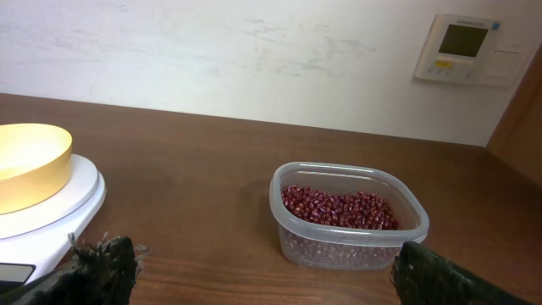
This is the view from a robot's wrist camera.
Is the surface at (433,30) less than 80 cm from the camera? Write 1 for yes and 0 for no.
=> 1
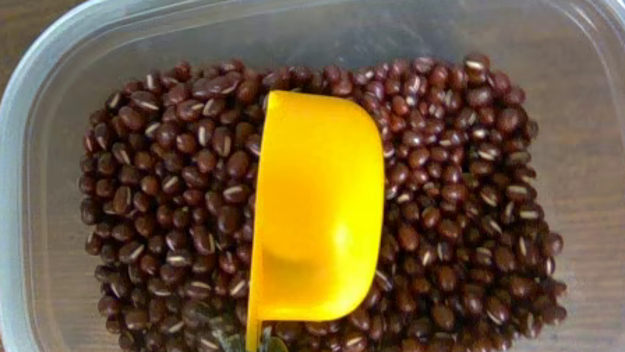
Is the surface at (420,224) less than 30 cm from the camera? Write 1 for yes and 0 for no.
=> 1
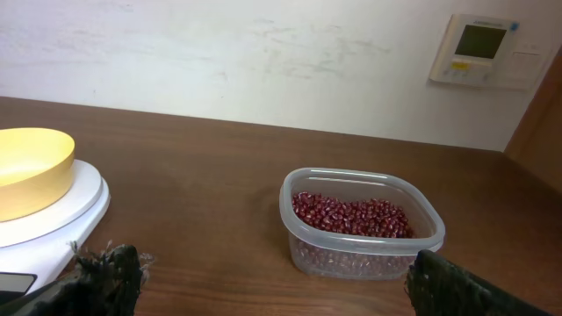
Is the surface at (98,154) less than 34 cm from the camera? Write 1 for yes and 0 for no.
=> 0
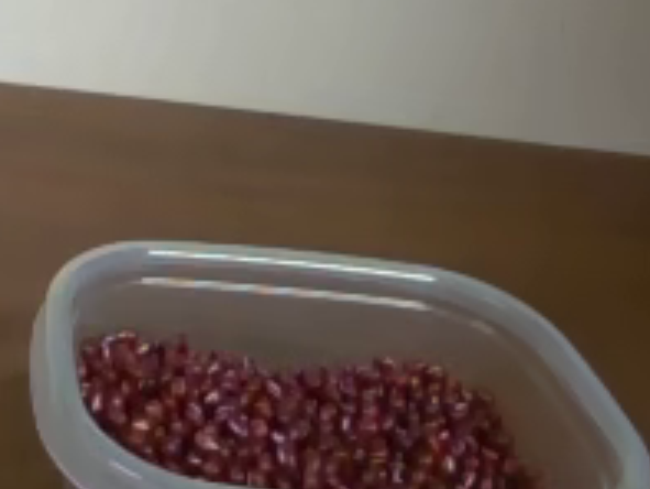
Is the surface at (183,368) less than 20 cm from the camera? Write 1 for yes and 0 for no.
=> 0
